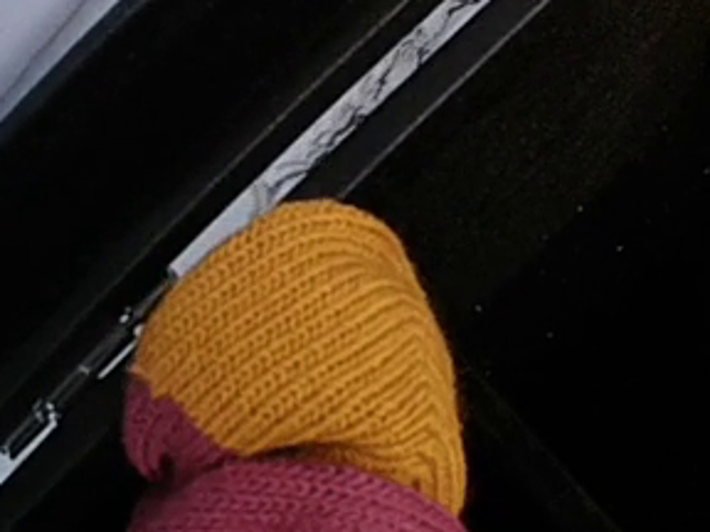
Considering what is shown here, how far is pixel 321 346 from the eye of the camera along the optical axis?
0.082 metres

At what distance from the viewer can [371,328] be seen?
0.084m

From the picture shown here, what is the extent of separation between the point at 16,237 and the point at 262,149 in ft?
0.100

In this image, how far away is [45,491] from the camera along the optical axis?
9.5 centimetres

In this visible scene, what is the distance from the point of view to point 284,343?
82mm

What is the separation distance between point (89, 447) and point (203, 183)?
3.5cm

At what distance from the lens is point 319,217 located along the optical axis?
0.088 metres

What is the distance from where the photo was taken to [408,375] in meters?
0.084

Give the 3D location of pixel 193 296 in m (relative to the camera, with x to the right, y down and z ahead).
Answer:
(-0.016, 0.003, 0.084)

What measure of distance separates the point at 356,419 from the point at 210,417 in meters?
0.014

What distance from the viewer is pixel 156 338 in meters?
0.083

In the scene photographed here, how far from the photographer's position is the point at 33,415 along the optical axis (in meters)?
0.096

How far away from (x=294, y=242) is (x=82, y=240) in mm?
26

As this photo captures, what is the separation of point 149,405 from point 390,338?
25 millimetres

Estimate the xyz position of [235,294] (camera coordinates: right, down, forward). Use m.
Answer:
(-0.012, 0.003, 0.084)

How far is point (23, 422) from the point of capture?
96 mm

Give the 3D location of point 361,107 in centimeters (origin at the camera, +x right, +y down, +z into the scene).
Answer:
(0.1, -1.9, 9.9)
